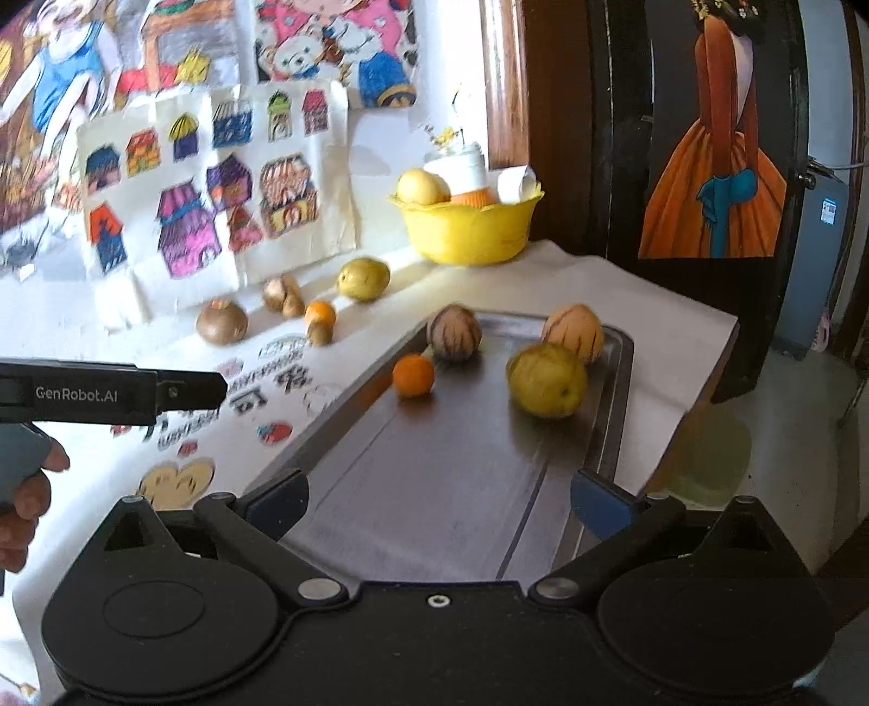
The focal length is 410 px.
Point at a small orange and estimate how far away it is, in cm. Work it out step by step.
Pixel: (414, 371)
Edge pixels: (392, 376), (434, 376)
Span in pixels = 434 - 392 = 42 px
Real span: about 3.2 cm
Distance from the camera = focal length * real span / span in pixels = 410 * 3.2 / 42 = 31.2 cm
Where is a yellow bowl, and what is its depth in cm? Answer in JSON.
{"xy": [454, 234], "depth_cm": 48.2}
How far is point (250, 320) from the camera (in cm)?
45.8
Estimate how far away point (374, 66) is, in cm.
44.9
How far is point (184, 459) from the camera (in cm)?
26.9
